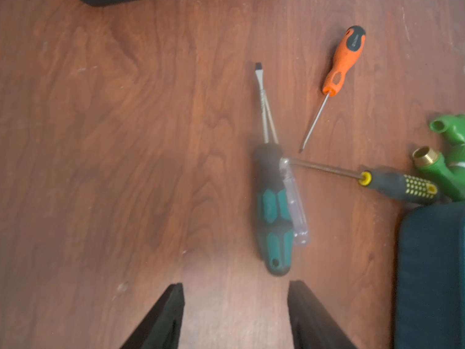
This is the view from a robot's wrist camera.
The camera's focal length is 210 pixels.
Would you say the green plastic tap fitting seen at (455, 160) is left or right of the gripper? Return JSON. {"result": "right"}
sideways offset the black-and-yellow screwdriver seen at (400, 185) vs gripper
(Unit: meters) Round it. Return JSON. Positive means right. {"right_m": 0.17}
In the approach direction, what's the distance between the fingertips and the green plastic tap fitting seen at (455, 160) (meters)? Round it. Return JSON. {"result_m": 0.19}
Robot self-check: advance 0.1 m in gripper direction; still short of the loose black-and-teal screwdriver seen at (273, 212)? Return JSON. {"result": false}
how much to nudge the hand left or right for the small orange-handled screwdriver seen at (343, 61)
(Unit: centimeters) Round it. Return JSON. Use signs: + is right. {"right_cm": 12}
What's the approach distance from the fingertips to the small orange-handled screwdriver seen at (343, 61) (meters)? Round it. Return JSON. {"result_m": 0.19}
